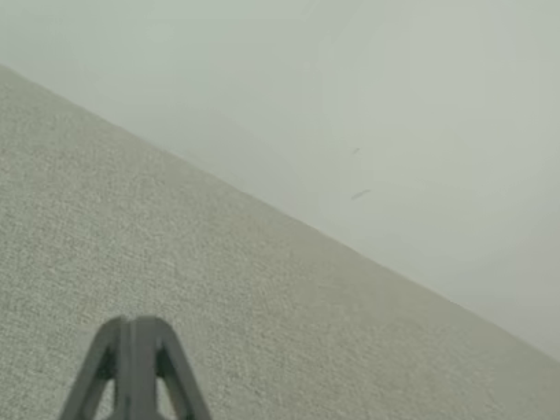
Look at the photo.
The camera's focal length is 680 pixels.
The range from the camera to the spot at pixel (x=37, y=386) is 191 mm.
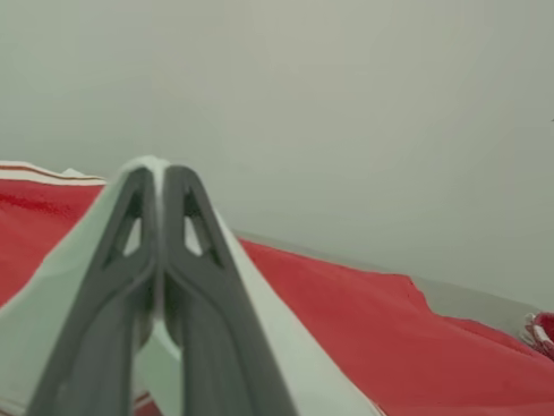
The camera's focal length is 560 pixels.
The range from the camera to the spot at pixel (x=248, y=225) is 686 mm.
